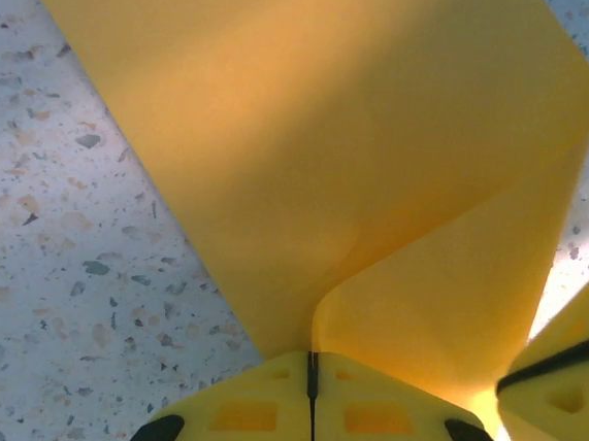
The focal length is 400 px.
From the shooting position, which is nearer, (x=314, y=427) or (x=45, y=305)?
(x=314, y=427)

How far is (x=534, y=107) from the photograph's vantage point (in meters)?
0.093

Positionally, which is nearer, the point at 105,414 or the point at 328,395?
the point at 328,395

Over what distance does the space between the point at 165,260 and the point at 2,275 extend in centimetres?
3.3

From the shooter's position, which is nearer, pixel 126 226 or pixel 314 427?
pixel 314 427

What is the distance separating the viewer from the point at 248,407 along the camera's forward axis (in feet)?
0.230

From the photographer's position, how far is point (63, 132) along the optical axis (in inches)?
3.24

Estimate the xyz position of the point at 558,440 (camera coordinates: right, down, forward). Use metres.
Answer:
(0.032, 0.027, 0.047)

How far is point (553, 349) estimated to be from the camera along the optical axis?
60mm

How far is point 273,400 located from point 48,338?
2.05 inches

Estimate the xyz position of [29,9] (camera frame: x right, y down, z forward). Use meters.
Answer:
(-0.051, -0.041, 0.079)

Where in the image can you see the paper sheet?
(319, 155)

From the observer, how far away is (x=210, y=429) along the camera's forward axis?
0.061 metres

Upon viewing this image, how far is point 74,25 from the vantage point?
3.11 inches

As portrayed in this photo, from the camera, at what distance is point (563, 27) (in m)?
0.093

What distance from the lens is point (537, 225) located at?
0.318 ft

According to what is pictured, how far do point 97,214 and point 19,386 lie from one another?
4.1 centimetres

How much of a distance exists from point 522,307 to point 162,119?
0.096 m
